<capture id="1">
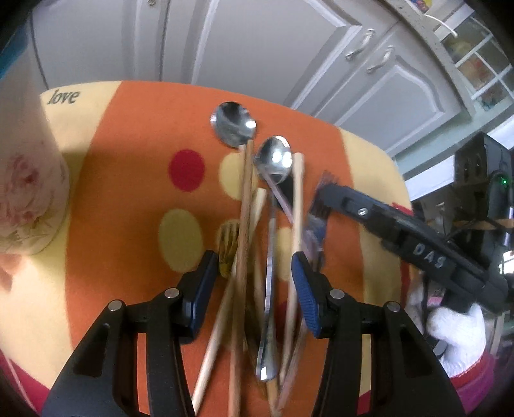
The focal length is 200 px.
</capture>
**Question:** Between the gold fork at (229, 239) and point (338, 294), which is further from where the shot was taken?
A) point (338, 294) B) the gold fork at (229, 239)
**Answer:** B

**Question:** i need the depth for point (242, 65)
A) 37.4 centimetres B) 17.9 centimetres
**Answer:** A

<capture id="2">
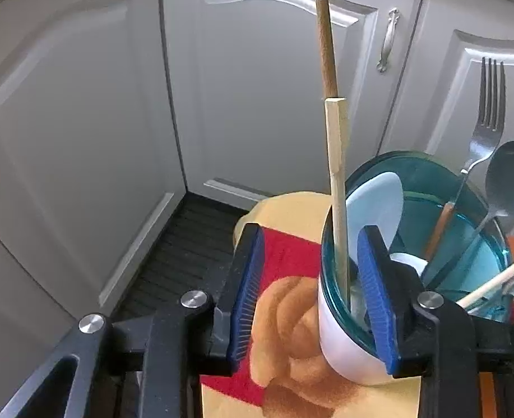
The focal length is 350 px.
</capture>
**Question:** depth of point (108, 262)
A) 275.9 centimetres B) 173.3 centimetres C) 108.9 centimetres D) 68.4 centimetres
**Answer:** D

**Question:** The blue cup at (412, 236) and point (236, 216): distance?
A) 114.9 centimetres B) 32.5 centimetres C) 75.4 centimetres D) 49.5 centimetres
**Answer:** C

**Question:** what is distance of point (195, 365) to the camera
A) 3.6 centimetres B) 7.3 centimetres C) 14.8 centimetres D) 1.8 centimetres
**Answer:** B

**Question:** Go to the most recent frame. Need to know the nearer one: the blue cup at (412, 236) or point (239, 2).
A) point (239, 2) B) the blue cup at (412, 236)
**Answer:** B

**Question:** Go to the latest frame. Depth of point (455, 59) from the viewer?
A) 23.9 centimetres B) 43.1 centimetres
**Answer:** B

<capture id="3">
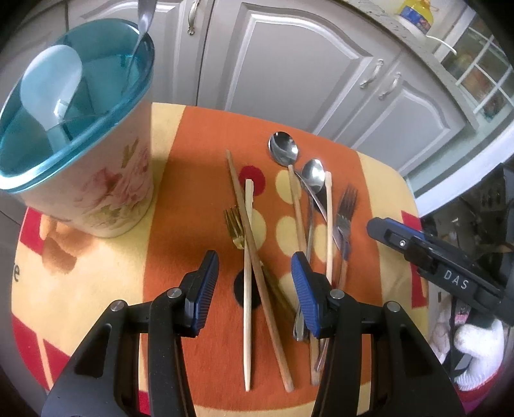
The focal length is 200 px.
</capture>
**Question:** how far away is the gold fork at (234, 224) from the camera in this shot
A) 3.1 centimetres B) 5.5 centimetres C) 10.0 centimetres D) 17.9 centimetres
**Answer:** D

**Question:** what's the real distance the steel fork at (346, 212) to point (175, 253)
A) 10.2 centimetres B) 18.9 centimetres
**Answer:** B

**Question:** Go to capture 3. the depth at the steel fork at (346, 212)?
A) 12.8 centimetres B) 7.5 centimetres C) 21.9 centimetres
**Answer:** C

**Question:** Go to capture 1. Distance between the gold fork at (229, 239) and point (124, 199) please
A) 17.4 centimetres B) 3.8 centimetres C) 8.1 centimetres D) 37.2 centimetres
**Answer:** C

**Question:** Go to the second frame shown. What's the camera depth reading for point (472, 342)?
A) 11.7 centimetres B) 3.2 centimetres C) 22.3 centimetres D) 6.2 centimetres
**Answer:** D

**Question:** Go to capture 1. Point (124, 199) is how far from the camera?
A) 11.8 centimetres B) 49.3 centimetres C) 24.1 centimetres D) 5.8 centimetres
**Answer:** A

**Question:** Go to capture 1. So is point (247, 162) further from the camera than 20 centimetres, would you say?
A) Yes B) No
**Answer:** B

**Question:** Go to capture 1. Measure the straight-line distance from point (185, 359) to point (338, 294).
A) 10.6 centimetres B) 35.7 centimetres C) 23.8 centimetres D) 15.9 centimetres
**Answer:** A

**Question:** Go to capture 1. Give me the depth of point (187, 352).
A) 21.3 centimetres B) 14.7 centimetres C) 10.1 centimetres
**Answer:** C

